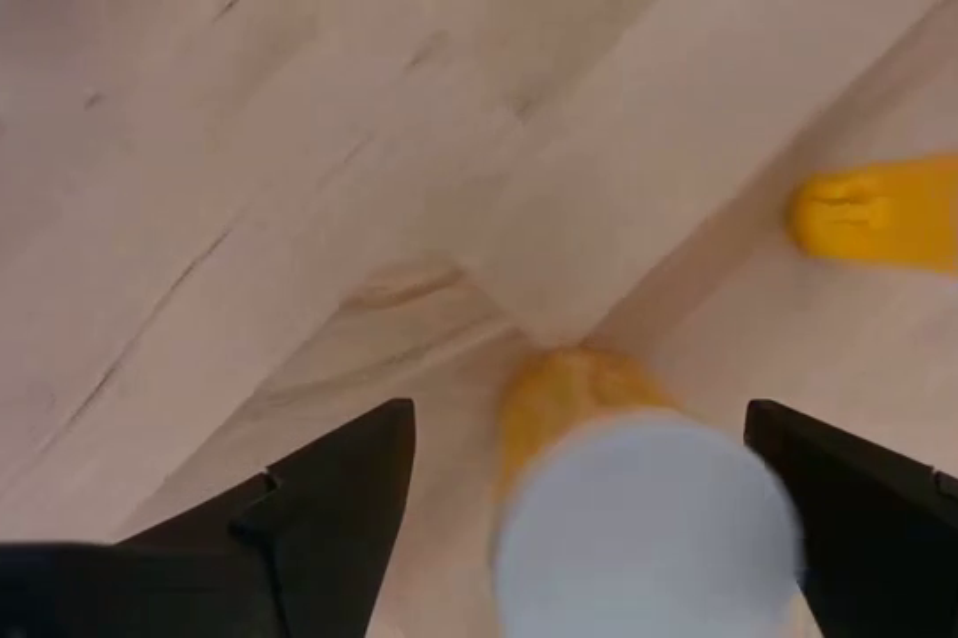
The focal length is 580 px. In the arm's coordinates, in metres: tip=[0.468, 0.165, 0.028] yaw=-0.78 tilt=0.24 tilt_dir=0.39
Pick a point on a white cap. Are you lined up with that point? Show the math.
White cap: at (650, 539)
Spot straight below the gripper: (590, 422)
Gap right in the picture ≈ 0.003 m
Gap up in the picture ≈ -0.007 m
Picture right, in the arm's axes = (cos(yaw), sin(yaw)) = (cos(-0.78), sin(-0.78)) = (0.711, -0.703)
Picture up, in the arm's axes = (-sin(yaw), cos(yaw)) = (0.703, 0.711)
Move = gap right × picture right + gap up × picture up = 0.003 × (0.711, -0.703) + (-0.007) × (0.703, 0.711) = (-0.003, -0.007) m
New position = tip + move = (0.468, 0.165) + (-0.003, -0.007) = (0.465, 0.158) m
Length of the move = √((-0.003)² + (-0.007)²) = 0.008 m
Lined up (within 0.02 m)? 0.008 < 0.02, so yes
